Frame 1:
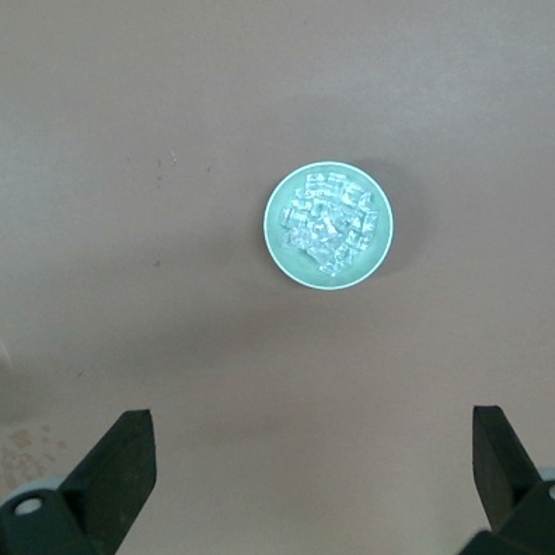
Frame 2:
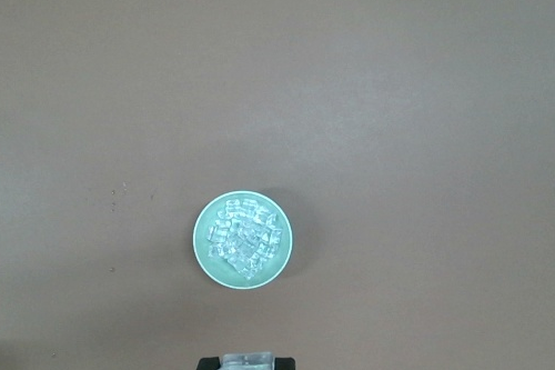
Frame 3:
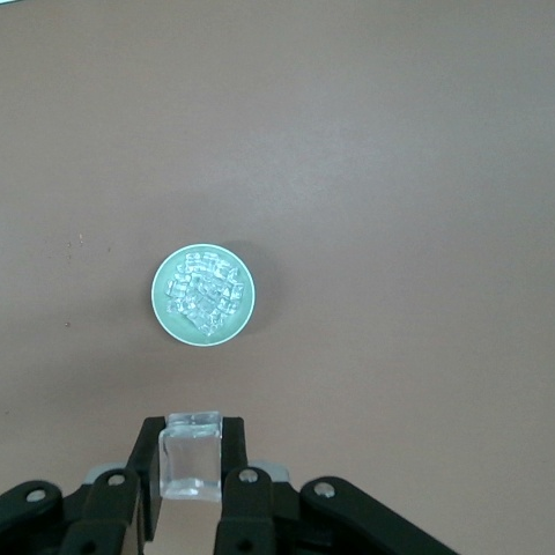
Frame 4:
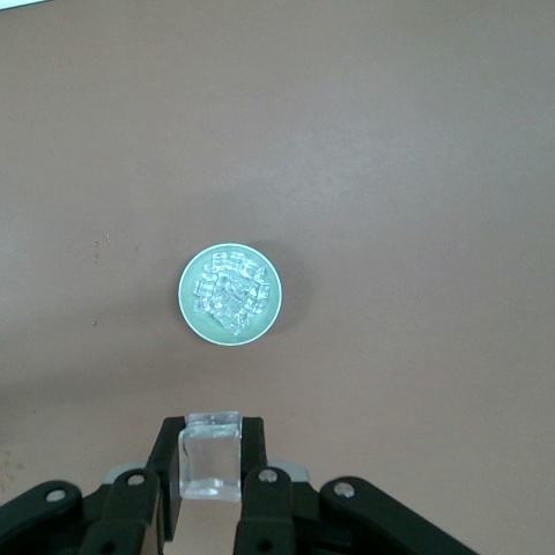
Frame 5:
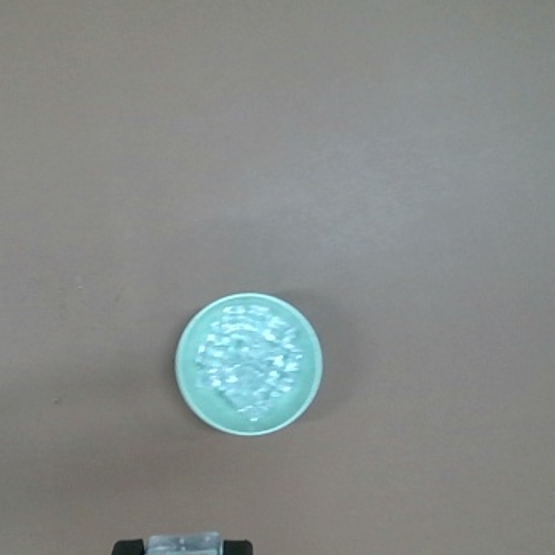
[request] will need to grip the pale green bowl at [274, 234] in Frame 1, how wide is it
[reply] 13.8cm.
